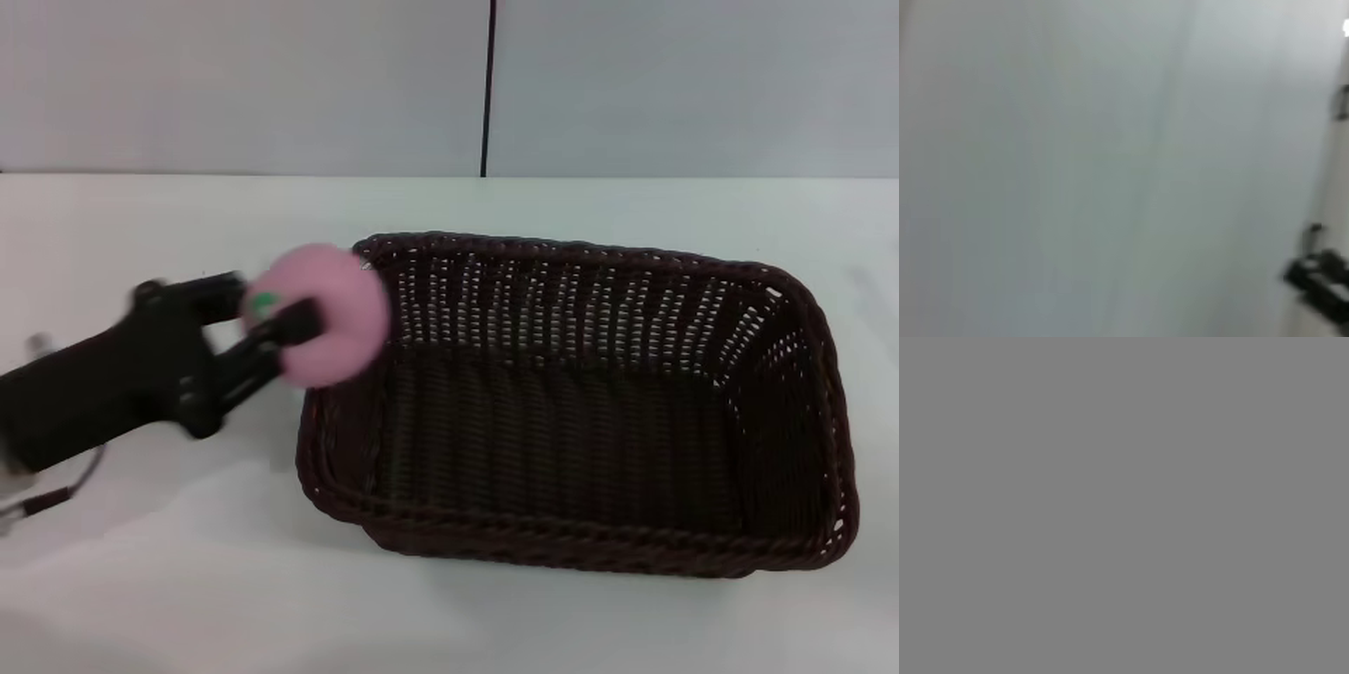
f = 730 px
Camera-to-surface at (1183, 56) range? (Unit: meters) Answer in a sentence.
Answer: Looking through the camera, the surface at (1183, 56) is about 0.655 m away.
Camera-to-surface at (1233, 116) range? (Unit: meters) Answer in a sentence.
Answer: Looking through the camera, the surface at (1233, 116) is about 0.793 m away.
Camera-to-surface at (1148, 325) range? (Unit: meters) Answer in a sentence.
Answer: Looking through the camera, the surface at (1148, 325) is about 0.694 m away.
